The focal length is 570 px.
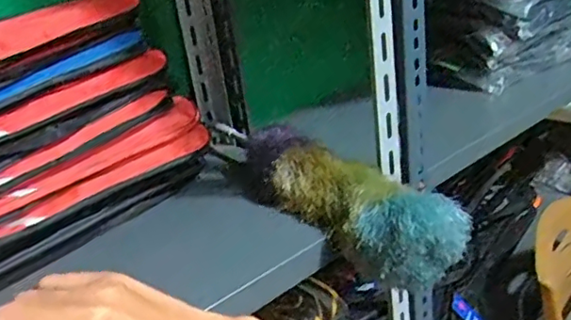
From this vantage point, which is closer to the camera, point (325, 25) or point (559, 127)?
point (325, 25)

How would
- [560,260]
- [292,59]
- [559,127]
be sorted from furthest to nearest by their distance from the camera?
[559,127], [560,260], [292,59]

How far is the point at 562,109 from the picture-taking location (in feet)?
5.278

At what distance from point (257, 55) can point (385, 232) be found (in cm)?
47.2

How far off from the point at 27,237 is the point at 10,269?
40 millimetres

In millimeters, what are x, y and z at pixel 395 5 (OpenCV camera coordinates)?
(129, -183, 666)

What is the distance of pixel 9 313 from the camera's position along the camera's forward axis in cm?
26.5

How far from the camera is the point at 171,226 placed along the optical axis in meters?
0.798

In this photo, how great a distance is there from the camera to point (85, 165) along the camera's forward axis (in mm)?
725

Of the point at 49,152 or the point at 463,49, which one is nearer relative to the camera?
the point at 49,152

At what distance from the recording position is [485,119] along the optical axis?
4.748ft

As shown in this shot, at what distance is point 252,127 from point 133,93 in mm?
323

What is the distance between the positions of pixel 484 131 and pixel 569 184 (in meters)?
0.360

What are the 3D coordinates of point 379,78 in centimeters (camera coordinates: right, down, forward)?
(11.2, -9.8, 67.8)

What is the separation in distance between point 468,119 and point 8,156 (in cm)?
114.0

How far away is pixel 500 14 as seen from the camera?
1040 millimetres

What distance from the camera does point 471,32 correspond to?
1077 millimetres

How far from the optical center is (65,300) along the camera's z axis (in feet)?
0.880

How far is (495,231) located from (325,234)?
2.736ft

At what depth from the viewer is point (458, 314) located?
1145 millimetres

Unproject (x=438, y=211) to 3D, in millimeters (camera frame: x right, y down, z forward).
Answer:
(162, 54, 598)

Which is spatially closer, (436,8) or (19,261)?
(19,261)

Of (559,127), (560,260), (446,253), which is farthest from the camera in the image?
(559,127)
